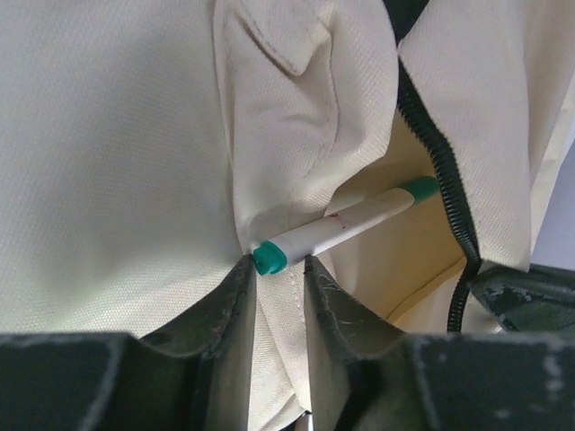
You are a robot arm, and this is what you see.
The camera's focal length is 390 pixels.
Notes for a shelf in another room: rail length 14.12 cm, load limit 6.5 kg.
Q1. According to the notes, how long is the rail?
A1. The rail is 14.12 cm long.

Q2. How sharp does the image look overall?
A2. Slightly soft and blurry

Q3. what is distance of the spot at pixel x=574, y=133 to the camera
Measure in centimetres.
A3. 55.9

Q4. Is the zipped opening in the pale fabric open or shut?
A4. The zipped opening is open.

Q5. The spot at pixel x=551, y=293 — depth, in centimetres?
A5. 11.6

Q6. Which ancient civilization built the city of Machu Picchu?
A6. The Inca civilization built Machu Picchu.

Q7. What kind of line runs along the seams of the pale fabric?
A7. Rows of stitching

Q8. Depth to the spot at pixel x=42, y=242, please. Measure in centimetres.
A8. 10.2

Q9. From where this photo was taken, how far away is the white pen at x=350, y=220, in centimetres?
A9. 15.7

